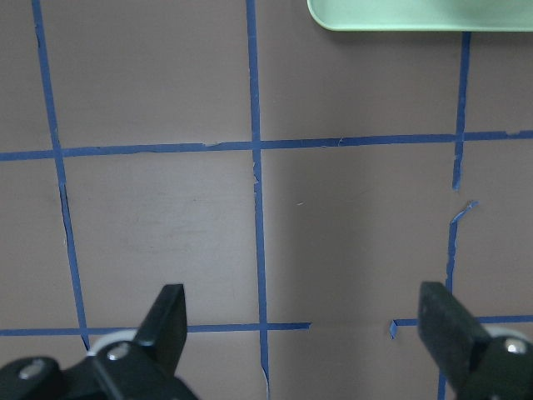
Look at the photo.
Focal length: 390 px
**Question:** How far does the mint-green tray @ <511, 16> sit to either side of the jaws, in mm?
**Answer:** right 243

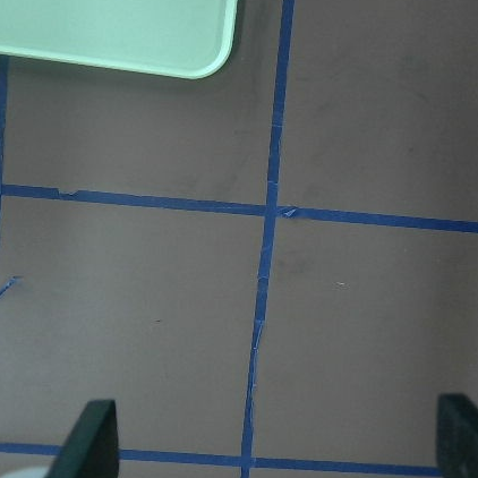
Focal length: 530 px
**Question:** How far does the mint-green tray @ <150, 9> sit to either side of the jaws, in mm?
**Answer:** left 87

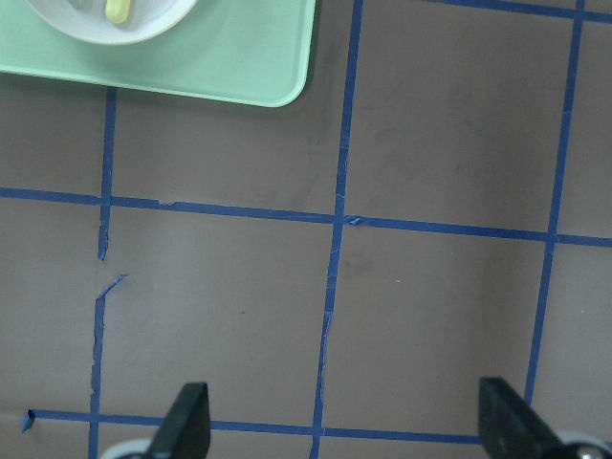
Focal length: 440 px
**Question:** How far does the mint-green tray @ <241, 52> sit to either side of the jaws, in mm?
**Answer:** left 82

